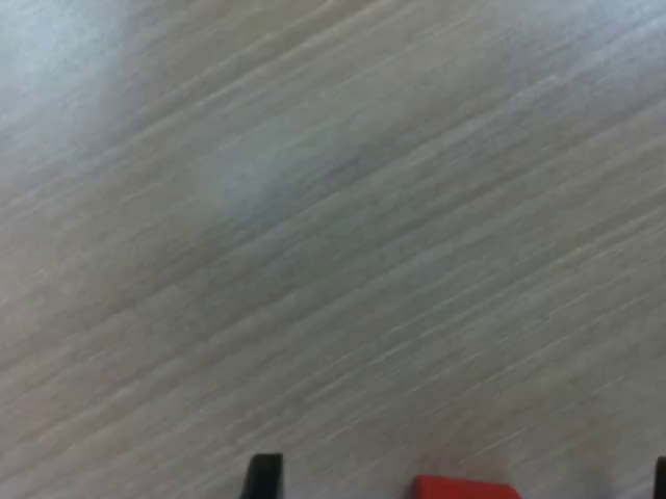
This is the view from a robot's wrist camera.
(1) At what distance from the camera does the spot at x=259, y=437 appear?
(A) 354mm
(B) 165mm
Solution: (B)
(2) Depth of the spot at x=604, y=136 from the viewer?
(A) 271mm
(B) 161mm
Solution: (B)
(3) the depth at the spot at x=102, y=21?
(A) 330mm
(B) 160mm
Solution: (B)
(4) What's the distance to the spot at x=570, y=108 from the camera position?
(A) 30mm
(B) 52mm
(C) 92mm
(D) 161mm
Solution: (D)
